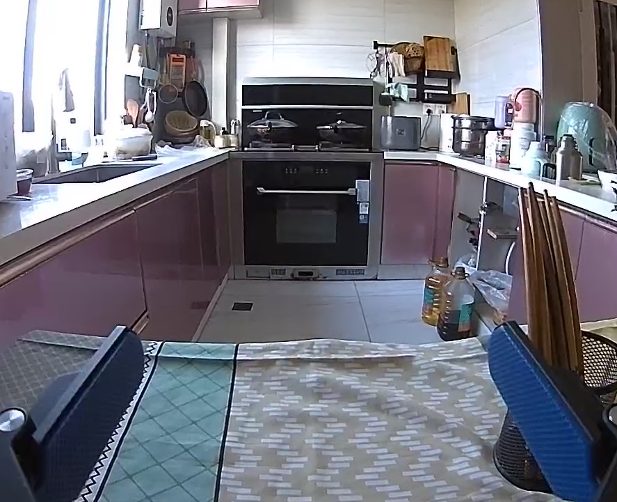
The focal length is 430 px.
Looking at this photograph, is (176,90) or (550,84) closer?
(550,84)

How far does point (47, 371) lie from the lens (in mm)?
373

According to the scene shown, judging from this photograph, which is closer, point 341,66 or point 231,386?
point 231,386

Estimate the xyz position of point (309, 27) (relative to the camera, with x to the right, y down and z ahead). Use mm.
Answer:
(6, -1560, 2719)

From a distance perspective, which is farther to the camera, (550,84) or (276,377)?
(550,84)

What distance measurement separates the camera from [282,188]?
2.496 meters

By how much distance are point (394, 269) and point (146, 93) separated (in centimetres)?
185.4

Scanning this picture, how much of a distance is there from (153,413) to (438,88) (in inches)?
117.73

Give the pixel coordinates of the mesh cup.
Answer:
(601, 387)

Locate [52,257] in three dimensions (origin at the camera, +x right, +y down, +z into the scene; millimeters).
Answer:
(-470, 22, 689)

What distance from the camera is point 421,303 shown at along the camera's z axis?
7.613 feet

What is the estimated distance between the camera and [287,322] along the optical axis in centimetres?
212.0

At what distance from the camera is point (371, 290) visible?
251.3cm

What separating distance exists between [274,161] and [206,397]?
7.186 feet

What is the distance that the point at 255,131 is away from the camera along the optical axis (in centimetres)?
257.0

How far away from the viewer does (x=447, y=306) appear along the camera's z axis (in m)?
1.917

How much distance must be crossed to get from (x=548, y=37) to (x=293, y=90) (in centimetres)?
165.8

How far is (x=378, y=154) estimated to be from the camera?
2.440 meters
